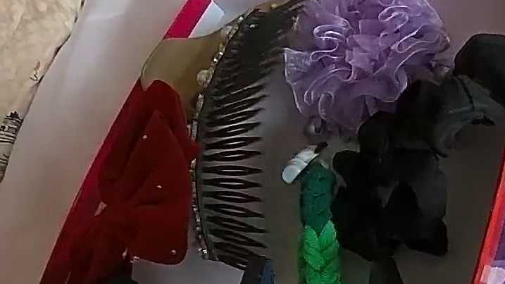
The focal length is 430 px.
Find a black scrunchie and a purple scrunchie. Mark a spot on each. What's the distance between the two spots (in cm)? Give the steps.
Black scrunchie: at (388, 203), depth ≈ 13.3 cm
Purple scrunchie: at (368, 34), depth ≈ 16.2 cm
Offset across the image ≈ 6.1 cm
Depth offset = 16.2 − 13.3 = 2.9 cm
Total distance = √(offset across the image² + depth offset²) = √(6.1² + 2.9²) = 6.8 cm
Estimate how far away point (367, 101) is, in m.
0.158
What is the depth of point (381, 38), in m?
0.158
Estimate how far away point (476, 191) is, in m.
0.137
